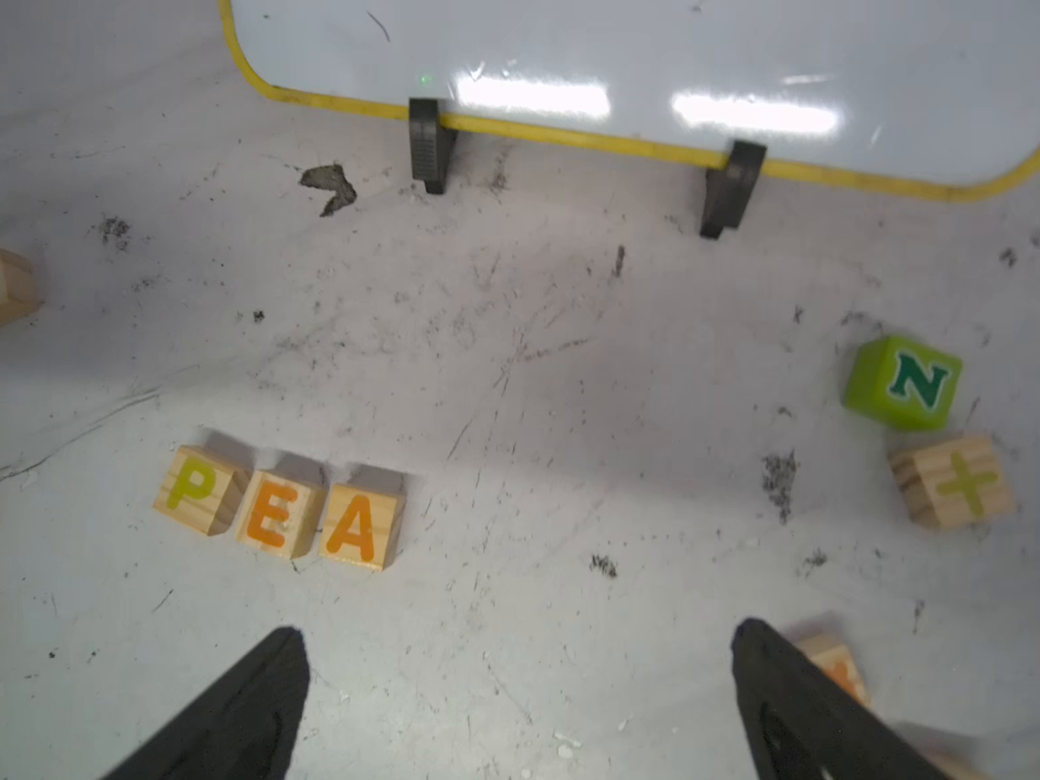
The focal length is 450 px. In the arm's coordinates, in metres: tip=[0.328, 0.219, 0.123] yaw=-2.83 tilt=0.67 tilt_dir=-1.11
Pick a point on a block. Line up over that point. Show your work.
Block: pixel (903, 382)
Spot straight below the gripper: (544, 564)
Offset right in the picture ≈ 0.145 m
Offset up in the picture ≈ 0.070 m
Picture right, in the arm's axes = (cos(yaw), sin(yaw)) = (cos(-2.83), sin(-2.83)) = (-0.952, -0.307)
Picture up, in the arm's axes = (-sin(yaw), cos(yaw)) = (0.307, -0.952)
Move = offset right × picture right + offset up × picture up = 0.145 × (-0.952, -0.307) + 0.070 × (0.307, -0.952) = (-0.117, -0.111) m
Goal = tip + move = (0.328, 0.219) + (-0.117, -0.111) = (0.211, 0.108) m
Length of the move = √((-0.117)² + (-0.111)²) = 0.161 m
Lined up before the move (within 0.02 m)? 0.161 ≥ 0.02, so no
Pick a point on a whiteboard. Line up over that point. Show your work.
Whiteboard: pixel (920, 90)
Spot straight below the gripper: (544, 564)
Offset right in the picture ≈ 0.143 m
Offset up in the picture ≈ 0.166 m
Picture right, in the arm's axes = (cos(yaw), sin(yaw)) = (cos(-2.83), sin(-2.83)) = (-0.952, -0.307)
Picture up, in the arm's axes = (-sin(yaw), cos(yaw)) = (0.307, -0.952)
Move = offset right × picture right + offset up × picture up = 0.143 × (-0.952, -0.307) + 0.166 × (0.307, -0.952) = (-0.085, -0.202) m
Goal = tip + move = (0.328, 0.219) + (-0.085, -0.202) = (0.243, 0.017) m
Length of the move = √((-0.085)² + (-0.202)²) = 0.219 m
Lined up before the move (within 0.02 m)? 0.219 ≥ 0.02, so no
